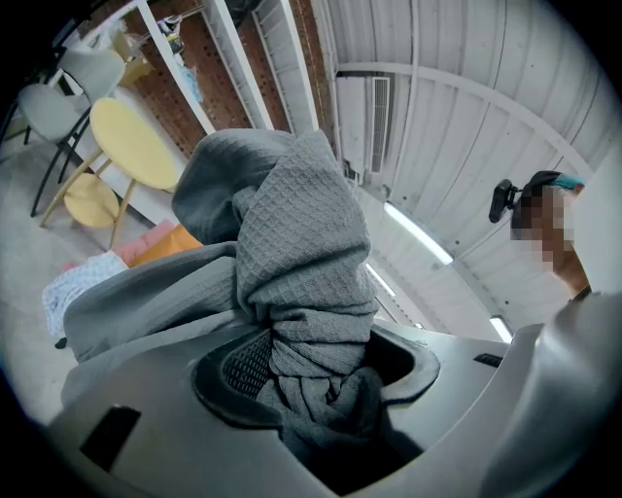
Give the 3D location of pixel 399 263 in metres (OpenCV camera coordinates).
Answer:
(2.192, 0.361, 3.411)

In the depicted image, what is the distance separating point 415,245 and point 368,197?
1.391m

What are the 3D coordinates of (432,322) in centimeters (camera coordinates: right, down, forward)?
(310.2, 191.3, 296.1)

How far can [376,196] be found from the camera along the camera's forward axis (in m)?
2.473

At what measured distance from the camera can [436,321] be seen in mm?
2933

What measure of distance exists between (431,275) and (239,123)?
4073 mm

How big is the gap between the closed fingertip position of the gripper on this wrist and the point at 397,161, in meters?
2.480

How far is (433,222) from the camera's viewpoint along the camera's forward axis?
1857 millimetres

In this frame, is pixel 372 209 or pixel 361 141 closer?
pixel 361 141

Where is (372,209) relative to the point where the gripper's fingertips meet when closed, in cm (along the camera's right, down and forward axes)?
(134.1, -95.1, 304.8)

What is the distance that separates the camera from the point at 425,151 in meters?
1.332

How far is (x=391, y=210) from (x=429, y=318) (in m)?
3.192

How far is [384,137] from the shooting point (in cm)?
150.9

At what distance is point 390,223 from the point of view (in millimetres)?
2886

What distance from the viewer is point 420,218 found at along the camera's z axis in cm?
207.2

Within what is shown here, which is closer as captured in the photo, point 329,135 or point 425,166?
point 425,166

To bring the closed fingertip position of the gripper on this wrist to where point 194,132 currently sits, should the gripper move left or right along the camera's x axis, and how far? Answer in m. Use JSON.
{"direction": "left", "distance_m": 1.303}

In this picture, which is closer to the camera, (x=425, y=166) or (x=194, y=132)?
(x=194, y=132)

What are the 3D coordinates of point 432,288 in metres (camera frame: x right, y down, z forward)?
(2.636, 0.873, 2.667)

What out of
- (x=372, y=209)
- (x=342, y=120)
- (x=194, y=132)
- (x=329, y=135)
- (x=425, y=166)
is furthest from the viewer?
(x=372, y=209)

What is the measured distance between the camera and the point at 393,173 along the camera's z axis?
201.8 centimetres

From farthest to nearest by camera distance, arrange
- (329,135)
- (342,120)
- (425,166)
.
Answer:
(329,135), (342,120), (425,166)

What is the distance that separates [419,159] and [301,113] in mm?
1527

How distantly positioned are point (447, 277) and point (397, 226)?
1.388 meters

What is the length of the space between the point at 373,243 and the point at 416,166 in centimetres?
267.3

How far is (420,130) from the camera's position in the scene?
1.202 m
